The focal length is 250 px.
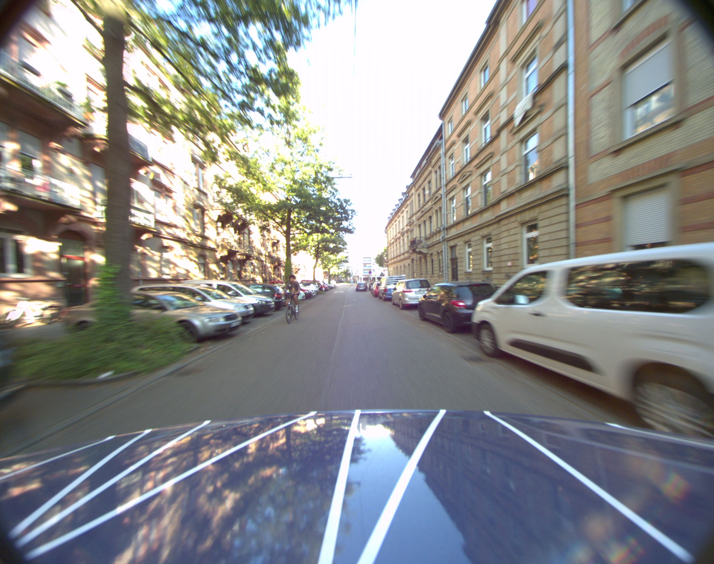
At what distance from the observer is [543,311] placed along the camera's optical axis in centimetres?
346

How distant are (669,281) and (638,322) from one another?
45 centimetres

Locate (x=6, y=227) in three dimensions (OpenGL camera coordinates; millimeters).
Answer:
(-12451, 2038, -8864)

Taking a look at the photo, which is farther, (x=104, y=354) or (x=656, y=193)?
(x=656, y=193)

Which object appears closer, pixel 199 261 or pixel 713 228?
pixel 713 228

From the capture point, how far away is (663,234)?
6.52 meters

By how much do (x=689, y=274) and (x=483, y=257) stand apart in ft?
46.5

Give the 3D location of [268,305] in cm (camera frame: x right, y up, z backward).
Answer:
(-437, -102, -1214)

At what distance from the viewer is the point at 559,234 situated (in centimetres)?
942

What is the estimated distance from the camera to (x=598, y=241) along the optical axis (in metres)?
8.09

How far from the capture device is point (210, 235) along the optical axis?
846 inches

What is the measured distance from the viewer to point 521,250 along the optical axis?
11551mm

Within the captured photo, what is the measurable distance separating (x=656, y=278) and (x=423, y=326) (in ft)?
23.2

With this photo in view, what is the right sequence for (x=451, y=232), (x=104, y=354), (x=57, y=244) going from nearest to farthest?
(x=104, y=354) < (x=57, y=244) < (x=451, y=232)

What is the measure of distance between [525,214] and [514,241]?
136 cm

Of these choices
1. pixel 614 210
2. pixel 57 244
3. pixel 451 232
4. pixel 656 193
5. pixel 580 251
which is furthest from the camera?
pixel 451 232

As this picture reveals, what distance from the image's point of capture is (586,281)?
3.01 metres

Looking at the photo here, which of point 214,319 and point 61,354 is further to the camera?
point 214,319

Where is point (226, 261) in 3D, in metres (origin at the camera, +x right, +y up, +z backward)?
(-12.69, 2.21, -24.06)

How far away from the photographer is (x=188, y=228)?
725 inches

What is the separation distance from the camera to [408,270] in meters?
35.0

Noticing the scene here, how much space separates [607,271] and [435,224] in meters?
21.4

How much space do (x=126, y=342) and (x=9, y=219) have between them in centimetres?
920
